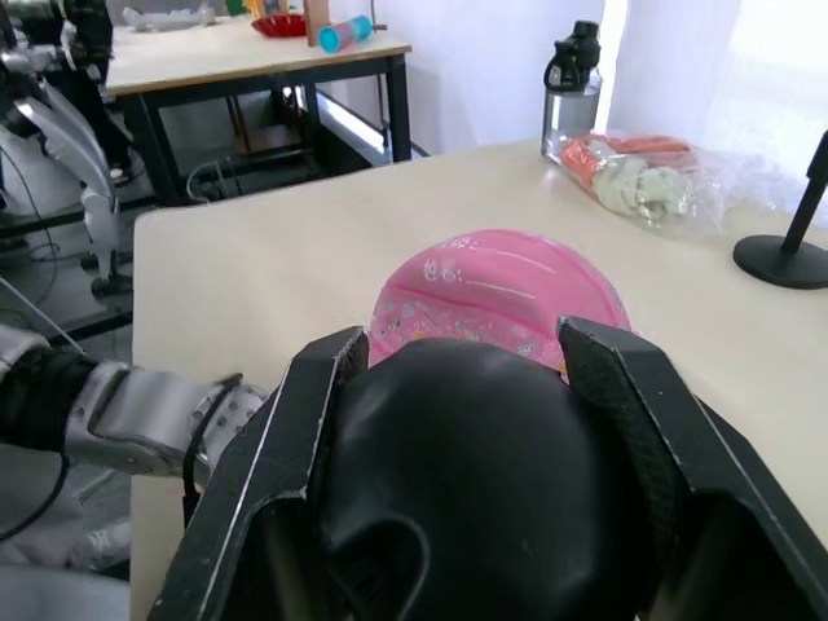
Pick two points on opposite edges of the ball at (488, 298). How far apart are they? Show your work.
Real size: about 16.9 cm
Opposite edges: (379, 295), (621, 303)
Size in pixels = sqrt((621 - 379)^2 + (303 - 295)^2) = 242 px
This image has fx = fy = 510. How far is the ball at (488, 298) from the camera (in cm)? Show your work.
Distance = focal length * real size / size in pixels = 510 * 16.9 / 242 = 35.6 cm
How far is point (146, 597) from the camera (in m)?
0.306
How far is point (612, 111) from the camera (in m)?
0.906
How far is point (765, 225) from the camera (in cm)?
61.9
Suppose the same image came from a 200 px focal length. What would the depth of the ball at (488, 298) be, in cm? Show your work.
Distance = focal length * real size / size in pixels = 200 * 16.9 / 242 = 14.0 cm
